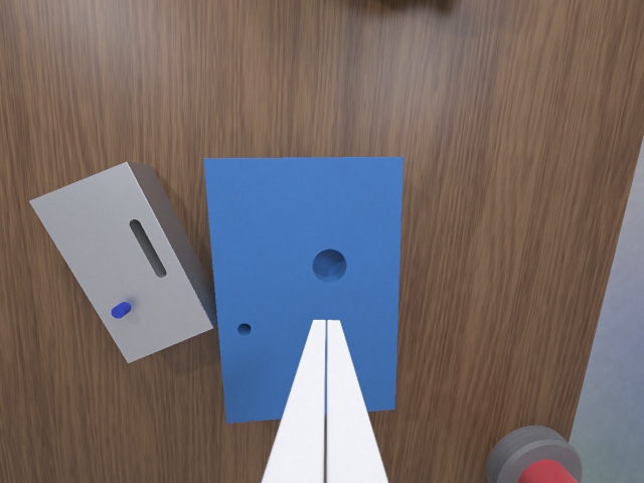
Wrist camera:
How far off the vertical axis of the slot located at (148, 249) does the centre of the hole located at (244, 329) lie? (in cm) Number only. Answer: 8.6
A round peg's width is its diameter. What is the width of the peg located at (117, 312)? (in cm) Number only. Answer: 0.9
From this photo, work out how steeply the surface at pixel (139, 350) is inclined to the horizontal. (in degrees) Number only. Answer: 0
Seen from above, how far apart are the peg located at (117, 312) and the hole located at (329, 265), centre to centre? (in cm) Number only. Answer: 14.7
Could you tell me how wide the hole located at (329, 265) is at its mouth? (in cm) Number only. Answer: 2.4
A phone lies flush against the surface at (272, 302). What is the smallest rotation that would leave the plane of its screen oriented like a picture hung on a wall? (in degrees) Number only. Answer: 90
